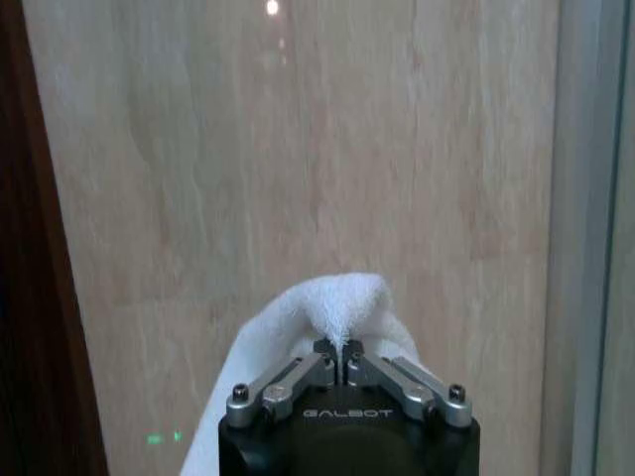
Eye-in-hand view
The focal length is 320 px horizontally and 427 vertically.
**Question:** camera to the spot at (329, 74) distance pls
I need it in centimeters. No need to be exact. Spell it out.
**Answer:** Thirty-two centimetres

**Question:** camera to the spot at (289, 173) distance pls
I need it in centimeters. No need to be exact. Spell it out.
**Answer:** Thirty-three centimetres

**Question:** camera to the spot at (489, 109) distance pls
I need it in centimeters. No need to be exact. Spell it out.
**Answer:** Thirty-four centimetres

**Question:** camera to the spot at (86, 205) distance pls
I need it in centimeters. No need to be exact. Spell it out.
**Answer:** Thirty-three centimetres

**Question:** camera to the spot at (127, 420) distance pls
I need it in centimeters. No need to be exact. Spell it out.
**Answer:** Thirty-six centimetres

